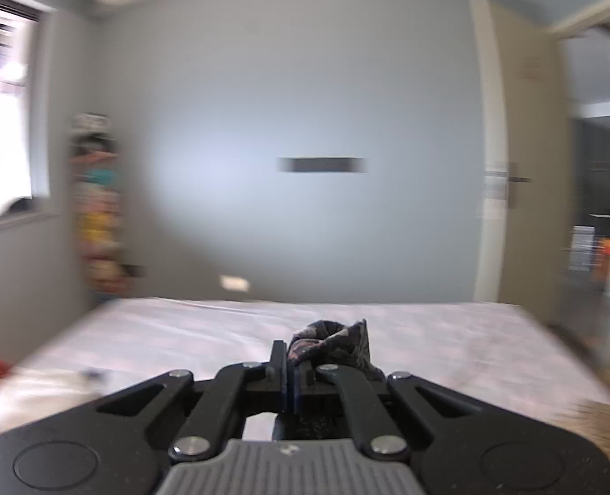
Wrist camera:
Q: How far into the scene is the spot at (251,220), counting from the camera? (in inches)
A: 81.4 in
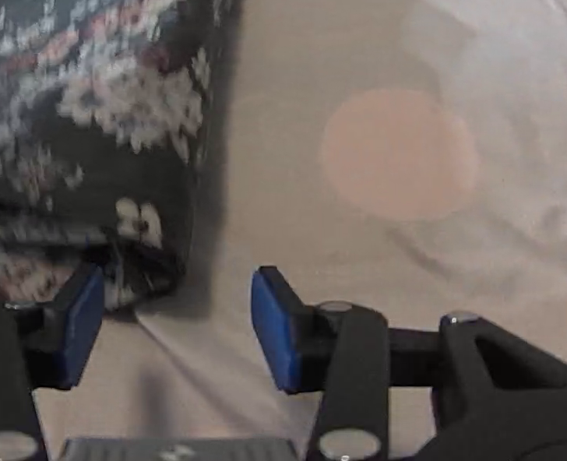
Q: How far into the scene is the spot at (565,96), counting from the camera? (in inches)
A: 10.1 in
